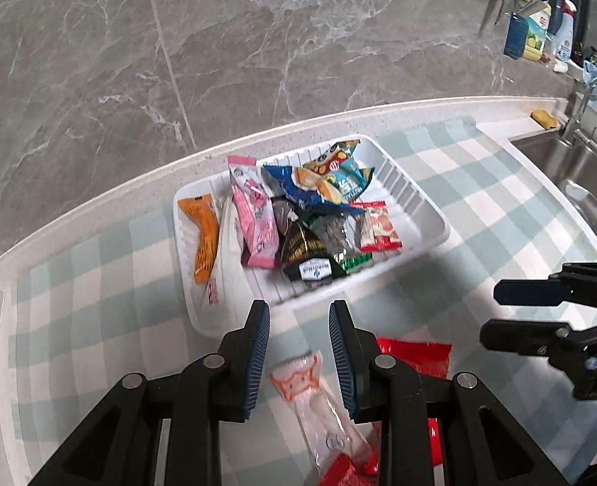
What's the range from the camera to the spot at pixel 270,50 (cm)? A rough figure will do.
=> About 26 centimeters from the camera.
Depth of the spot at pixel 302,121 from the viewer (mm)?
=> Depth: 353 millimeters.
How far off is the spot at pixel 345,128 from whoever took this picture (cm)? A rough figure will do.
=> Around 37 centimeters.
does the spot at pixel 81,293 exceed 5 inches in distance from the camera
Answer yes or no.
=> Yes.
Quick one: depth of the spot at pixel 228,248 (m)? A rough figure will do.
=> Looks like 0.24 meters.
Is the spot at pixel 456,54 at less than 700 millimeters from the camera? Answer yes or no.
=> Yes.
